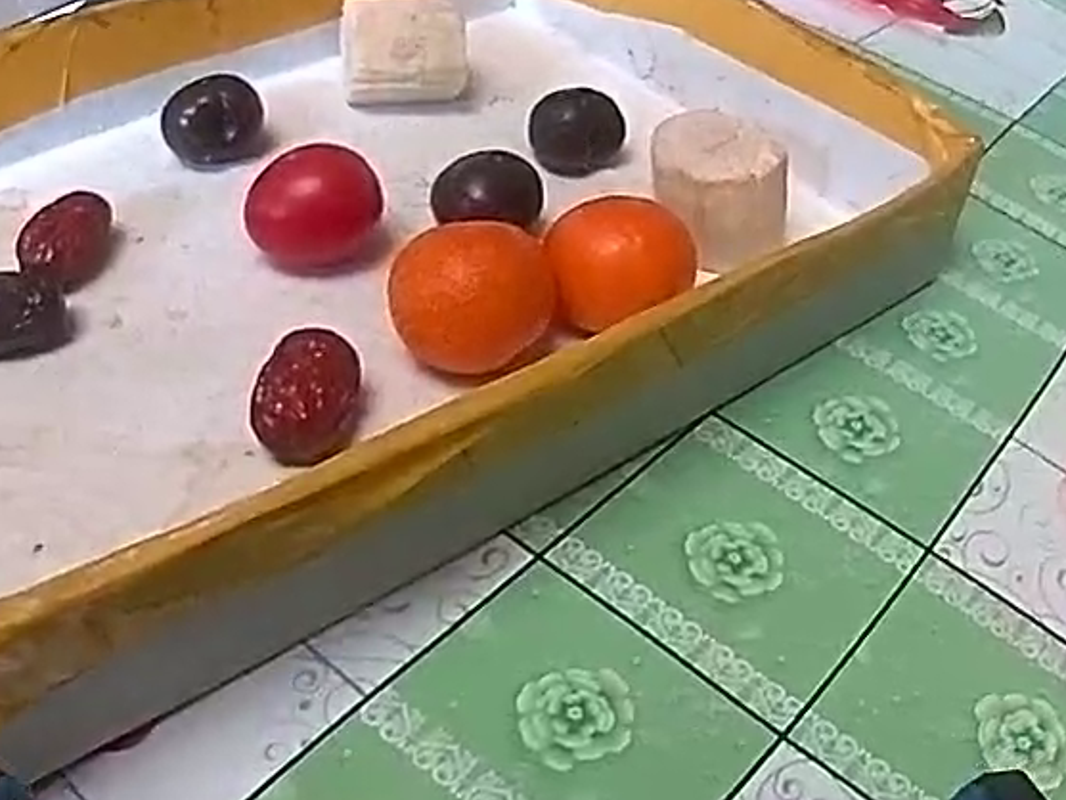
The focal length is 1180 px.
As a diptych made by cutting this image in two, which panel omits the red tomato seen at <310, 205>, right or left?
right
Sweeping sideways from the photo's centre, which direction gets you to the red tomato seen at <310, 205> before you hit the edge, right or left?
left
